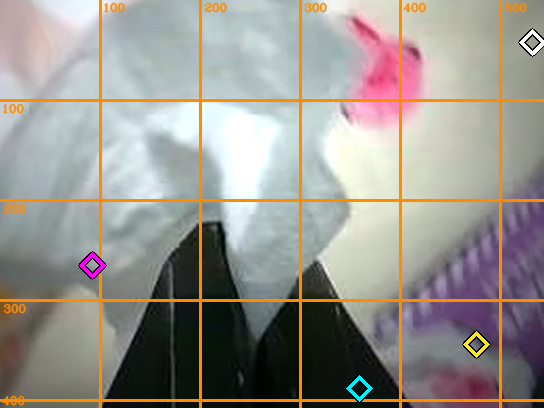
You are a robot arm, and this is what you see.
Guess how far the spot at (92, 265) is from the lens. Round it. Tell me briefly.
The scene depth at the spot at (92, 265) is 12 cm.
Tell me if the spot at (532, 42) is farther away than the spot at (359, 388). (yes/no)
Yes
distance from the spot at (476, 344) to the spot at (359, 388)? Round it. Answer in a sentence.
The spot at (476, 344) and the spot at (359, 388) are 29 cm apart.
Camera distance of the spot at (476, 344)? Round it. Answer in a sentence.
The estimated depth of the spot at (476, 344) from the camera is 36 cm.
